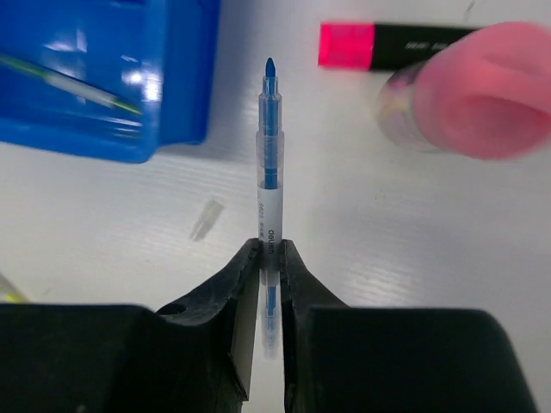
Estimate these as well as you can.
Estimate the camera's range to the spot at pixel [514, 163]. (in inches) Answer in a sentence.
The distance from the camera to the spot at pixel [514, 163] is 9 inches.

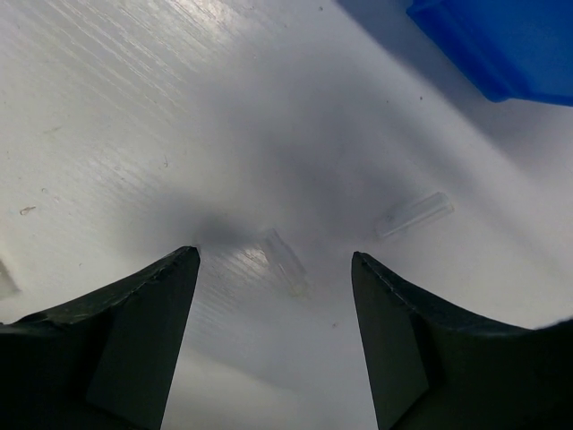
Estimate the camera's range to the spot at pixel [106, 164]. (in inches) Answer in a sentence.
The distance from the camera to the spot at pixel [106, 164] is 5 inches.

